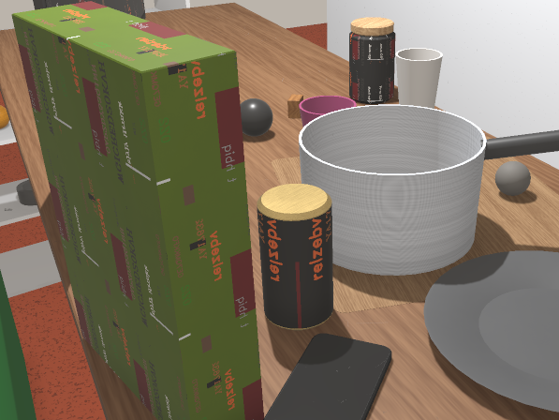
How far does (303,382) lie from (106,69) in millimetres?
299

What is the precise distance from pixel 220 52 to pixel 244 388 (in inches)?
9.81

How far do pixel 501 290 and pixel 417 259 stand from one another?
0.291 ft

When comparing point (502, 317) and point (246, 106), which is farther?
point (246, 106)

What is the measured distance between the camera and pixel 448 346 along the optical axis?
23.69 inches

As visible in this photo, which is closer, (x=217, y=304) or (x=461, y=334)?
(x=217, y=304)

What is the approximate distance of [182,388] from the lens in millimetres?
498

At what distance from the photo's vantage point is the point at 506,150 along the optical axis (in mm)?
730

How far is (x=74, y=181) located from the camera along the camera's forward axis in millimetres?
539

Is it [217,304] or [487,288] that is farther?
[487,288]

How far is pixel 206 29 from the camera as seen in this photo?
5.551 feet

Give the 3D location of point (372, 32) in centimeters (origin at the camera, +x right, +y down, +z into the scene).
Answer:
(14.8, -28.3, 113.3)

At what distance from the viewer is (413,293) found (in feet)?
2.293

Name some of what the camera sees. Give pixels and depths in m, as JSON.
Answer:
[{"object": "ball", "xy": [512, 178], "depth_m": 0.848}, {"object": "can", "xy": [296, 255], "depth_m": 0.615}, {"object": "box", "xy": [151, 207], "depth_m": 0.438}]

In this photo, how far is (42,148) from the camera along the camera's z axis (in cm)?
57.6

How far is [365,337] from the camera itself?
2.108 ft

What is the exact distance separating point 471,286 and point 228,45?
3.336ft

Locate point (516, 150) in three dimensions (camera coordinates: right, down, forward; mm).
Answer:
(246, -62, 728)
